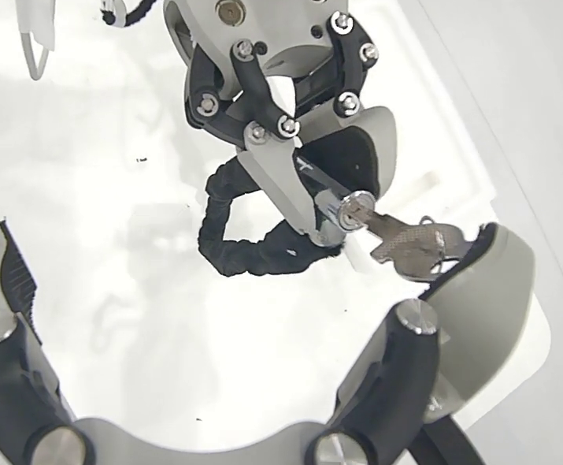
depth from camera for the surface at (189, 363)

45.1 cm

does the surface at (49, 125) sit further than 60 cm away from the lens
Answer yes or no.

No

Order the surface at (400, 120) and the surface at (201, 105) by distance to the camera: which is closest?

The surface at (201, 105)

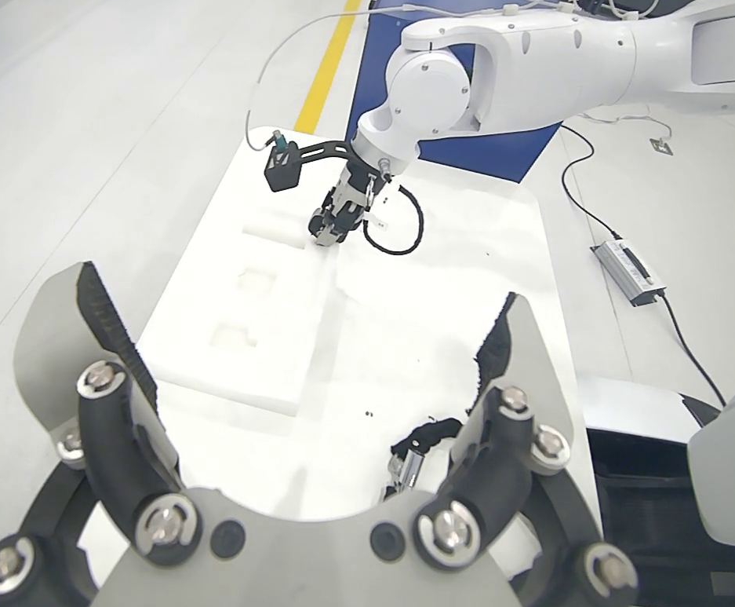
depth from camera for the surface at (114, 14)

192.0 cm

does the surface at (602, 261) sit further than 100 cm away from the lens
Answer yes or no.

Yes

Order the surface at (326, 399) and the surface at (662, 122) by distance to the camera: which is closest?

The surface at (326, 399)

